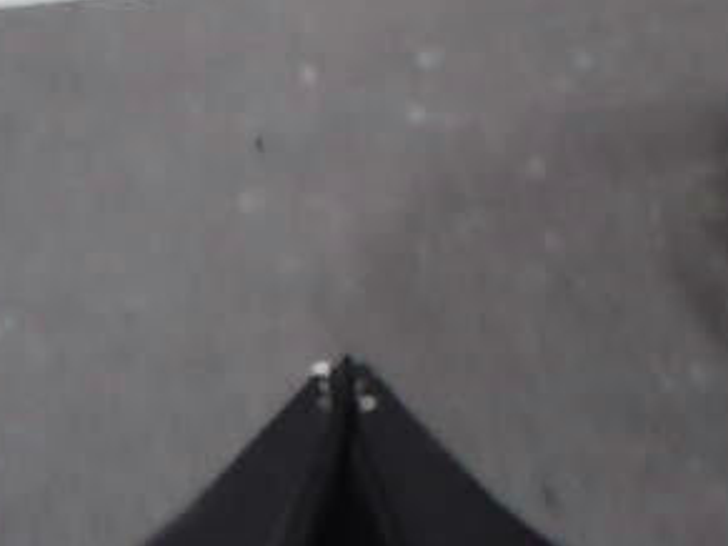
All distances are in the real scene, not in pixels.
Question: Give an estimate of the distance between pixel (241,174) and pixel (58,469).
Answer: ~7.6 inches

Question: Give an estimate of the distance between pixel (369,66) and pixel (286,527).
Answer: ~20.6 inches

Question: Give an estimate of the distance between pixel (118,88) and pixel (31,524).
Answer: ~12.9 inches

